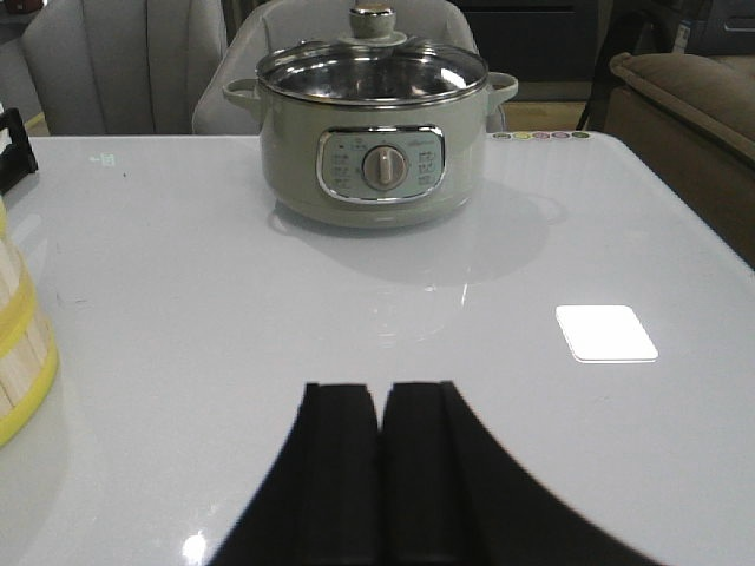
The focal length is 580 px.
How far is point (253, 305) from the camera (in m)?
0.495
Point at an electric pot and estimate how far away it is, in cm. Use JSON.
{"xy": [373, 114], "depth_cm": 51.2}
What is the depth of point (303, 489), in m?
0.087
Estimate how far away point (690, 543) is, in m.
0.319
